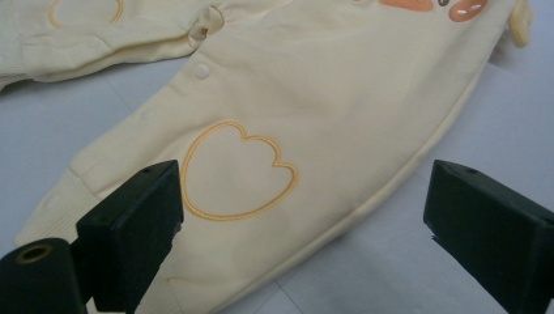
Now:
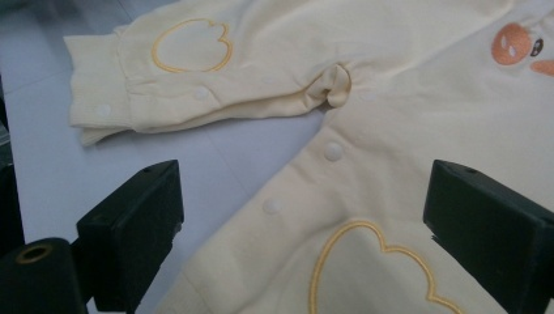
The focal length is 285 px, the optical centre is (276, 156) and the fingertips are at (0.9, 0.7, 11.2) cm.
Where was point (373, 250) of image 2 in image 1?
[235, 141]
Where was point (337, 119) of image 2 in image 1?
[205, 45]
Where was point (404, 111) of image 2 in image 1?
[266, 38]
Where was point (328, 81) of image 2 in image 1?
[203, 20]
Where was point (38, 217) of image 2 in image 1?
out of view
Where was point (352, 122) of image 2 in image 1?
[217, 46]
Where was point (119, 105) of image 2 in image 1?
[12, 56]
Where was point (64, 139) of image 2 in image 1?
out of view
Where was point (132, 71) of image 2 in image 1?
[26, 29]
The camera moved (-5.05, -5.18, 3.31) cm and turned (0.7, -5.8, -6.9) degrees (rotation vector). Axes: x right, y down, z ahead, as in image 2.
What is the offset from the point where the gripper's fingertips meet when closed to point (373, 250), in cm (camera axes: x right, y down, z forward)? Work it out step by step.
Same point in image 1: (235, 141)
Lens distortion: small
Without the rotation = (235, 141) rotated by (-0.7, 5.8, 6.9) degrees = (266, 142)
Disparity in y = 142 - 250 = -108 px
Pixels from centre = 142 - 156 = -14 px
Depth = (focal length * move down - pixels from centre * move ahead) / disparity = (285 * (-5.18) - (-14) * 3.31) / (-108) = (-1476.3 - (-46.34)) / (-108) = -1429.96 / (-108) = 13.2 cm
Right of the camera = (x - centre x) * depth / focal length = (373 - 276) * 13.2 / 285 = 4.5 cm
Down from the camera = (y - centre y) * depth / focal length = (250 - 156) * 13.2 / 285 = 4.4 cm
Offset = (right, down, depth) - fingertips = (4.5, 4.4, 13.2) - (0.9, 0.7, 11.2) = (3.6, 3.7, 2.0) cm
Between the fingers? no
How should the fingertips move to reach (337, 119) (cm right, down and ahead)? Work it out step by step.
Same point in image 1: (205, 45)
Lens distortion: small
Without the rotation = (205, 45) rotated by (-0.7, 5.8, 6.9) degrees = (248, 45)
Disparity in x = 248 - 337 = -89 px
Pixels from centre = 248 - 276 = -28 px
Depth = (focal length * move right - pixels from centre * move ahead) / disparity = (285 * (-5.05) - (-28) * 3.31) / (-89) = (-1439.25 - (-92.68)) / (-89) = -1346.57 / (-89) = 15.1 cm
Right of the camera = (x - centre x) * depth / focal length = (337 - 276) * 15.1 / 285 = 3.2 cm
Down from the camera = (y - centre y) * depth / focal length = (119 - 156) * 15.1 / 285 = -2.0 cm
Offset = (right, down, depth) - fingertips = (3.2, -2.0, 15.1) - (0.9, 0.7, 11.2) = (2.3, -2.7, 3.9) cm
Between the fingers? no
